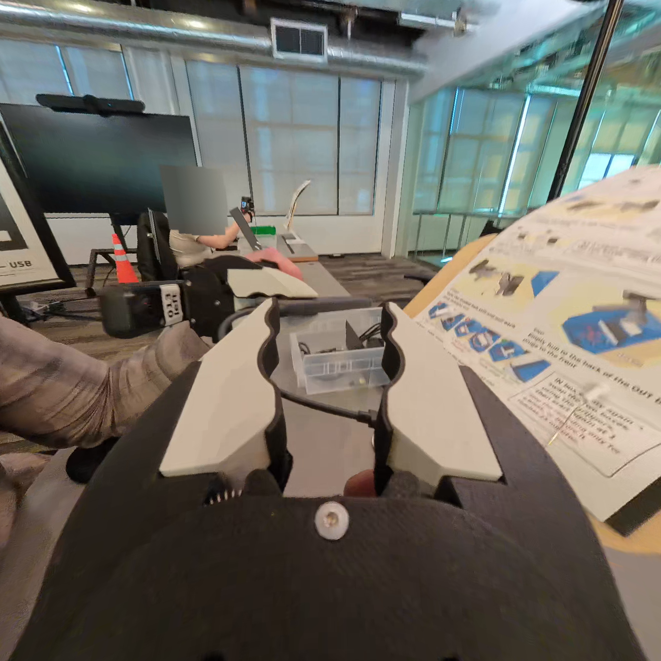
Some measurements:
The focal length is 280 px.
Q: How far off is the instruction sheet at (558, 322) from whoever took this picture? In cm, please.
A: 27.8
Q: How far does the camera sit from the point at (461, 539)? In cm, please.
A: 4.7
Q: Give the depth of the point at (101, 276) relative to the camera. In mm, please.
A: 3852
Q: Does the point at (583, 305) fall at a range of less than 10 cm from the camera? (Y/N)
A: N
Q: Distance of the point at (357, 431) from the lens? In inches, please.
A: 19.0
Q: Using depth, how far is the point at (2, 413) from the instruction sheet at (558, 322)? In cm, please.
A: 64.7
